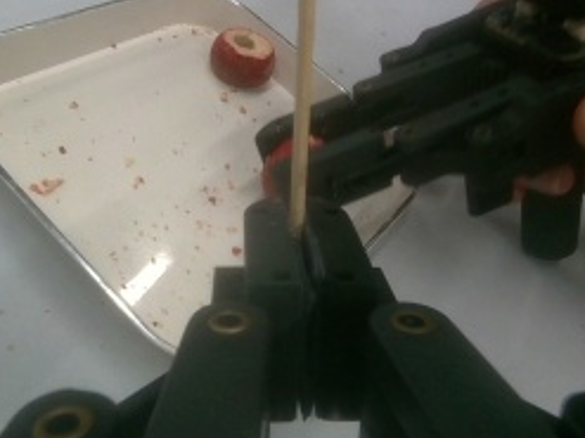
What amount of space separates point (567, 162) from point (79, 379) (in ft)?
0.590

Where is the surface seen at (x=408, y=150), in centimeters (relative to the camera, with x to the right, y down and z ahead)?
(3.7, -2.3, 17.2)

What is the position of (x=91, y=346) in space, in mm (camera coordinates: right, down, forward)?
(-60, 38, 149)

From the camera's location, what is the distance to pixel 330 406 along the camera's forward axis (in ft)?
0.267

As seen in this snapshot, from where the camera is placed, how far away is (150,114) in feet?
0.678

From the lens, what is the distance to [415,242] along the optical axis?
0.759 ft

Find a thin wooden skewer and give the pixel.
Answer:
(304,67)

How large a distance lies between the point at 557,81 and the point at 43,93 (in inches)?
7.20

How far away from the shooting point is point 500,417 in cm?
5.6

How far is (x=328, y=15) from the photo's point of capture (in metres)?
0.314

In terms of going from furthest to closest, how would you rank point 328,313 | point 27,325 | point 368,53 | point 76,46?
point 368,53
point 76,46
point 27,325
point 328,313

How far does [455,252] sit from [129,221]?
0.474 ft

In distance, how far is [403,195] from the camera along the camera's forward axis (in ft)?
0.742

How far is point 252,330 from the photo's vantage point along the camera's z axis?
0.227ft

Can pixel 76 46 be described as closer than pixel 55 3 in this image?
Yes

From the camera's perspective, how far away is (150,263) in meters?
0.170

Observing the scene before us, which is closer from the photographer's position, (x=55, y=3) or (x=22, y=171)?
(x=22, y=171)

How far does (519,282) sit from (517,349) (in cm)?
3.6
